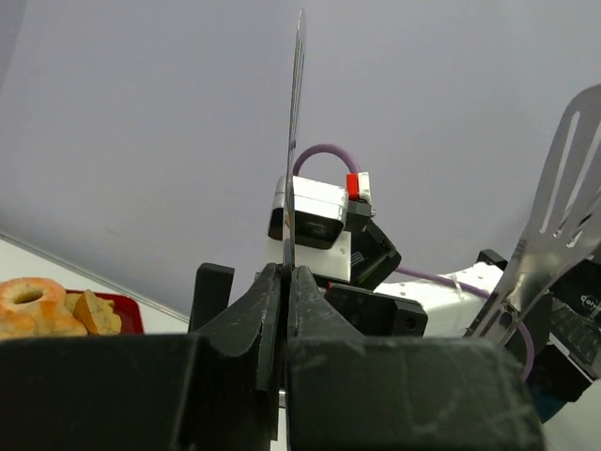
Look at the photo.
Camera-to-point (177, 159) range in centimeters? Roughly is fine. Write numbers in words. Sixty-nine centimetres
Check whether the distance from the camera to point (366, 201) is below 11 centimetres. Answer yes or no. No
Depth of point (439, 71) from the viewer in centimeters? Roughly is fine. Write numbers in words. Sixty-four centimetres
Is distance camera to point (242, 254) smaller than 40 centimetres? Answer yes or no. No
